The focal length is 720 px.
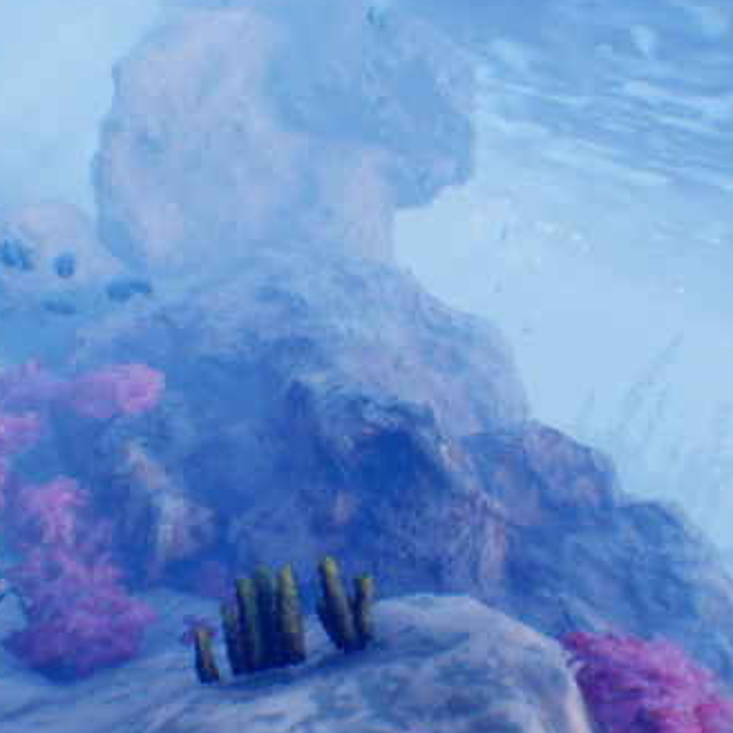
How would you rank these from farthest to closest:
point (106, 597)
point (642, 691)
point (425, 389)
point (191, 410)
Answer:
point (425, 389) > point (191, 410) > point (106, 597) > point (642, 691)

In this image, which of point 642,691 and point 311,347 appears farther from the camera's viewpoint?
point 311,347

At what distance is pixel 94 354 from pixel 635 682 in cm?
1246

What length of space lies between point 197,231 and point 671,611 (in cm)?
1621

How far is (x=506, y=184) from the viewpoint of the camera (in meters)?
38.8

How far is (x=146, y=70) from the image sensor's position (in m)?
19.9

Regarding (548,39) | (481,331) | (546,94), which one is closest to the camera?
(481,331)

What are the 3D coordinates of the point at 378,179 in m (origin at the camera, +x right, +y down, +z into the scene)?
(0.44, -5.90, 22.61)

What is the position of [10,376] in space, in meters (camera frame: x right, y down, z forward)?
(-5.91, 0.17, 12.22)

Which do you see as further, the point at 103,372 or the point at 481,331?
the point at 481,331

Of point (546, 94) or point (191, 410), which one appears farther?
point (546, 94)

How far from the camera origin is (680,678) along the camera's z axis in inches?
187

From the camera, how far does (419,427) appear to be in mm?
9082

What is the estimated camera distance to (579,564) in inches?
369

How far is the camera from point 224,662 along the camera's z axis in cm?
560

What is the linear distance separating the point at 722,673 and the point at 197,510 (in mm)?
6435

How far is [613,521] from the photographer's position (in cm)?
1019

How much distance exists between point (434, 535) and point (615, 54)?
14534 mm

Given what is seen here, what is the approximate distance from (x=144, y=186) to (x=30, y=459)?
36.3 ft

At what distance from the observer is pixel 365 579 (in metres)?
4.93

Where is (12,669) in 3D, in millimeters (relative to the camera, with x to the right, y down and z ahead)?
(-3534, 3038, 7356)

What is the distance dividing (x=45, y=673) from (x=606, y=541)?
7034mm

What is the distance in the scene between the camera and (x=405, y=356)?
42.7 ft
